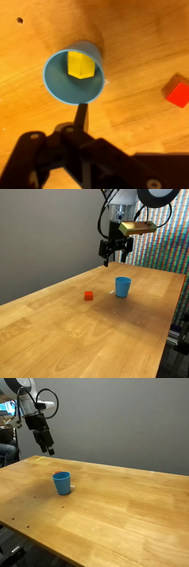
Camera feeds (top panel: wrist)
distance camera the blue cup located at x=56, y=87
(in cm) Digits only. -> 28.4
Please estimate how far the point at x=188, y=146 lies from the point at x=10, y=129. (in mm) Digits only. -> 376
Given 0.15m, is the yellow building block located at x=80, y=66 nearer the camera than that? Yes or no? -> No
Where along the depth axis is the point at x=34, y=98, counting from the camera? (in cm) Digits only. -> 37.3
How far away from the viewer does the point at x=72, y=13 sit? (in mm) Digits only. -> 291
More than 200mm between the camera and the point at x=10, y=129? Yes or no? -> Yes
